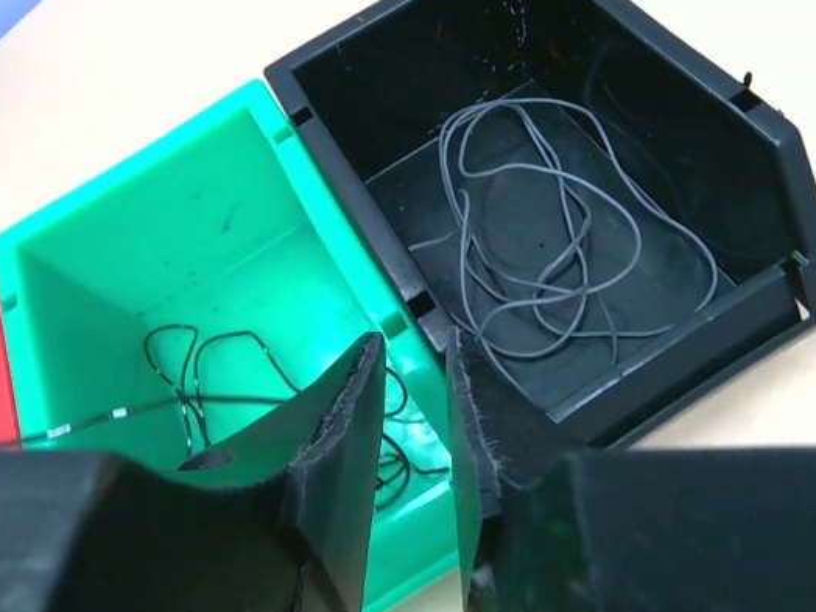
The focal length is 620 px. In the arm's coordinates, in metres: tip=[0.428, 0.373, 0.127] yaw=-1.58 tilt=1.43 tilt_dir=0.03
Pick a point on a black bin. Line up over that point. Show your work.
Black bin: pixel (514, 19)
Spot straight below the gripper: (434, 375)
Error right in the picture ≈ 0.030 m
Error up in the picture ≈ 0.165 m
Picture right, in the arm's axes = (cos(yaw), sin(yaw)) = (cos(-1.58), sin(-1.58)) = (-0.009, -1.000)
Picture up, in the arm's axes = (-sin(yaw), cos(yaw)) = (1.000, -0.009)
Move = error right × picture right + error up × picture up = 0.030 × (-0.009, -1.000) + 0.165 × (1.000, -0.009) = (0.165, -0.031) m
Target = tip + move = (0.428, 0.373) + (0.165, -0.031) = (0.593, 0.342) m
Length of the move = √(0.165² + (-0.031)²) = 0.168 m
Already lined up (within 0.02 m)? 0.168 ≥ 0.02, so no
